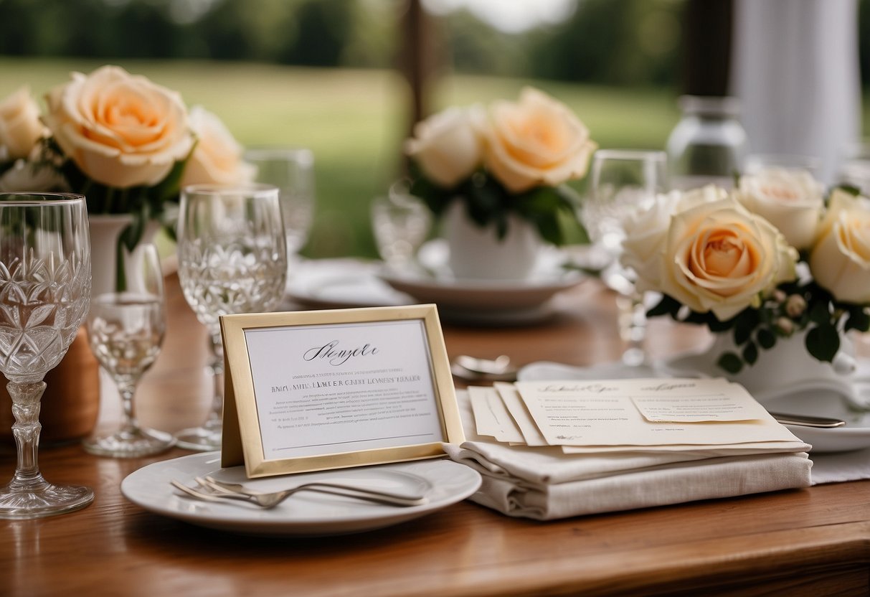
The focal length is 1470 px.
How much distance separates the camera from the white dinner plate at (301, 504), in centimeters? Approximately 83.6 cm.
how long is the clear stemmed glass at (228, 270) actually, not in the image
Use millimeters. Approximately 180 mm.
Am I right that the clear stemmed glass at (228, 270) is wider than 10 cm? Nope.
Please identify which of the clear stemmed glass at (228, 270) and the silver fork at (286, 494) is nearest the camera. The silver fork.
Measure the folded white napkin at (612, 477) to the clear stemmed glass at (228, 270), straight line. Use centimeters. Approximately 30.0 cm.
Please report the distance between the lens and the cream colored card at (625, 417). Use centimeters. Approximately 93.3 cm.
